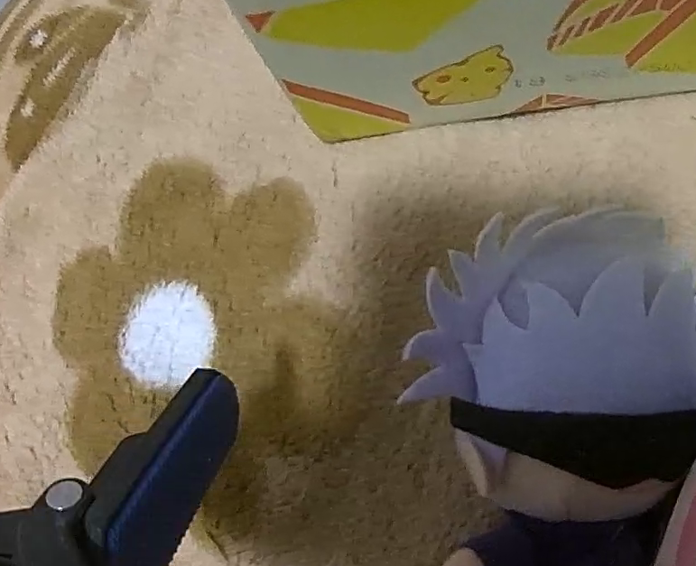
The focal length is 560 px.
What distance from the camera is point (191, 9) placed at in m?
0.215

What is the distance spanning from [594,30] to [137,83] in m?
0.177

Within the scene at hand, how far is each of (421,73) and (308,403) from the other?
0.314 ft

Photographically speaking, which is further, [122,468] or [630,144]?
[630,144]

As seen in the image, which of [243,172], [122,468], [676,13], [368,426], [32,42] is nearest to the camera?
[122,468]

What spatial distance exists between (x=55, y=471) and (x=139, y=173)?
112 millimetres

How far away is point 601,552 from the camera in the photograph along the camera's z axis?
9.8 cm

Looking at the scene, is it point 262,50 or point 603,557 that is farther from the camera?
point 262,50

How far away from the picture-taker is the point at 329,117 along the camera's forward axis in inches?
6.35

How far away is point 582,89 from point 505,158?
0.105 ft

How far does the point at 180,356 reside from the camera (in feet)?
0.557

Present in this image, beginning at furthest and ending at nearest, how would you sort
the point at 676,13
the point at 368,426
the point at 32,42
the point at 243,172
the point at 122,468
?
the point at 32,42
the point at 243,172
the point at 368,426
the point at 676,13
the point at 122,468

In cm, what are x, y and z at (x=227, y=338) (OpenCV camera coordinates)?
(-3.7, 1.7, 16.8)

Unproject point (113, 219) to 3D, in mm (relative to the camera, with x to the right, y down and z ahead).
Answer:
(-88, -20, 193)

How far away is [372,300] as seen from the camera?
161mm

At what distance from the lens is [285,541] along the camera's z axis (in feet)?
0.480

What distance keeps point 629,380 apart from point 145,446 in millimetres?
89

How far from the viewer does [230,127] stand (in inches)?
7.58

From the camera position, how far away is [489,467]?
0.104 metres

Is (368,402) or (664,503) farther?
(368,402)

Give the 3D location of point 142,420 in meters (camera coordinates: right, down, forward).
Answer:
(-0.067, 0.044, 0.166)

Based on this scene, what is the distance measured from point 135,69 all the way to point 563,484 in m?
0.217

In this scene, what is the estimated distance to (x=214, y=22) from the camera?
20.9cm
